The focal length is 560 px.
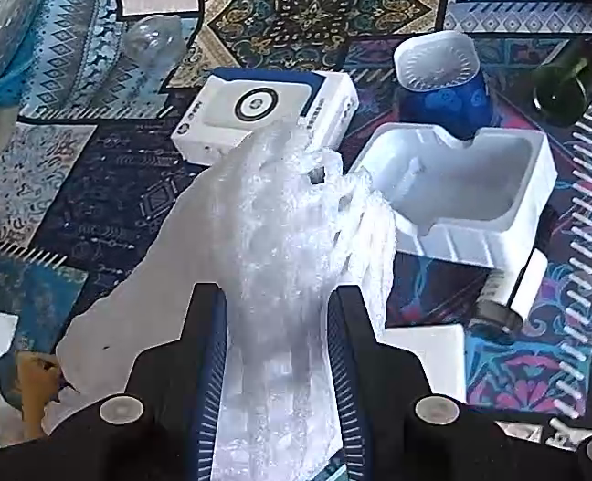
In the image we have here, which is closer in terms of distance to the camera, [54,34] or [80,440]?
[80,440]

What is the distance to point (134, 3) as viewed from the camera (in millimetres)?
516

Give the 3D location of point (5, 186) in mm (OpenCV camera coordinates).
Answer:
(-273, -45, 478)

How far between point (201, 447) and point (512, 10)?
0.414 metres

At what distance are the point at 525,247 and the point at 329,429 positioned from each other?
0.164m

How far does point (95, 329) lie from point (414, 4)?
0.385 metres

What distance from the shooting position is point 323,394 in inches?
5.24

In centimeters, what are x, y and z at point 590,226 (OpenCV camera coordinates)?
(16.4, -0.3, 28.3)

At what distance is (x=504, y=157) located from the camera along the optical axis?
283 mm

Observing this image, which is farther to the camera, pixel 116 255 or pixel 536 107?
pixel 116 255

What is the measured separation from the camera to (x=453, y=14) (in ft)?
1.330

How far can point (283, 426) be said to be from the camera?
0.430 feet

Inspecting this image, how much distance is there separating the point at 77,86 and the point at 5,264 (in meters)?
0.206

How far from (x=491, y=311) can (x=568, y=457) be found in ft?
0.629

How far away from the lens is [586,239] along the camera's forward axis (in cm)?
28.1

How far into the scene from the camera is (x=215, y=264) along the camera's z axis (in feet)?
0.432

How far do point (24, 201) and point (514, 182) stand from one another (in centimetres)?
39.7

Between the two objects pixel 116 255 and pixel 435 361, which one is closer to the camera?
pixel 435 361

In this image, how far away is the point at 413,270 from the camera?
1.008 ft

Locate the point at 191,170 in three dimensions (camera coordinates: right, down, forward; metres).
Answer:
(-0.077, -0.051, 0.407)

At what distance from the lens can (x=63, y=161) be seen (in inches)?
18.42

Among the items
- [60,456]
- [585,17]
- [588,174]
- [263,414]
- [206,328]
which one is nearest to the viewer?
[60,456]

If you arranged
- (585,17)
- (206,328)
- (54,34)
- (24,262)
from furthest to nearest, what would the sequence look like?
(54,34), (24,262), (585,17), (206,328)
